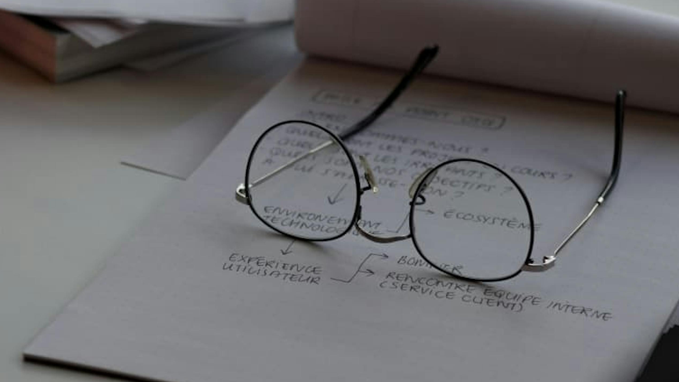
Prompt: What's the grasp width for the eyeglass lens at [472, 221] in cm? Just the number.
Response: 5.4

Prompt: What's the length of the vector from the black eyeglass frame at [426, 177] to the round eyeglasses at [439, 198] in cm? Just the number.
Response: 2.4

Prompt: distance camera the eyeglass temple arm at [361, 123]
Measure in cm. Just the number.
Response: 77.9

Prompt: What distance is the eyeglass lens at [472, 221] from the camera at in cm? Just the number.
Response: 71.1

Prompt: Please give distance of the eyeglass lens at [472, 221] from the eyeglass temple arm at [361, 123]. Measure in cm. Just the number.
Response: 9.3

